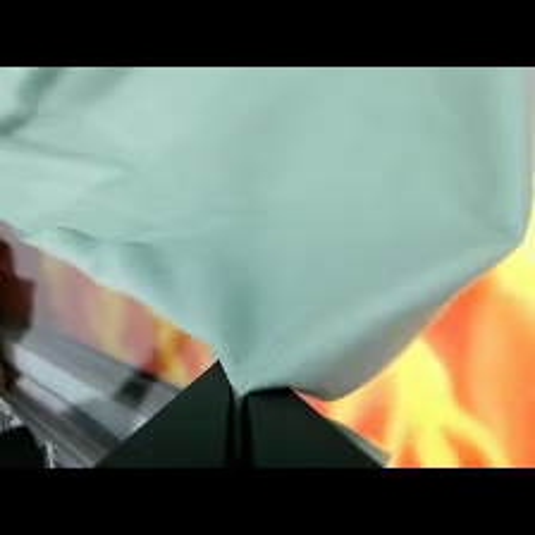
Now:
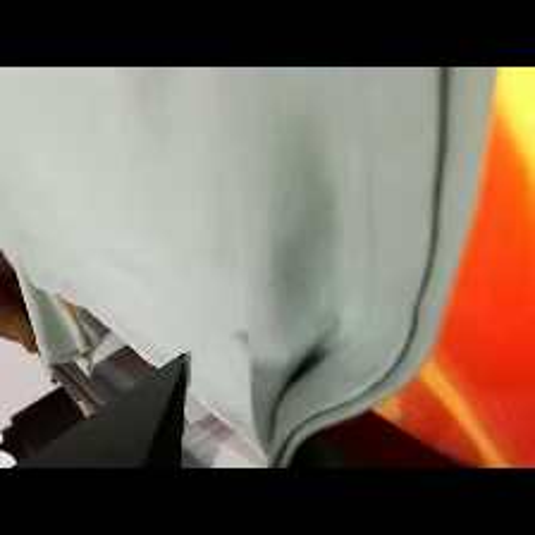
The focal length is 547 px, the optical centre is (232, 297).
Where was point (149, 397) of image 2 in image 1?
on the gripper
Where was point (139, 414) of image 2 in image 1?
on the gripper
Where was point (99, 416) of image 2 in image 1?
on the gripper
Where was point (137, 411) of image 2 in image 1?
on the gripper
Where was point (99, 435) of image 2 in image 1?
on the gripper
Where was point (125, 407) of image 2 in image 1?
on the gripper
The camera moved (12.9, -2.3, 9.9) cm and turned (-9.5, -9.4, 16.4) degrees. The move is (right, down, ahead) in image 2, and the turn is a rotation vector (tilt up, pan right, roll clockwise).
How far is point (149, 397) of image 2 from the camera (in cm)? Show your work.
In image 1: it moves with the camera, so can't triangulate
Estimated depth ≈ 16.1 cm
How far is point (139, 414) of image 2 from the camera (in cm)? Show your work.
In image 1: it moves with the camera, so can't triangulate
Estimated depth ≈ 14.9 cm
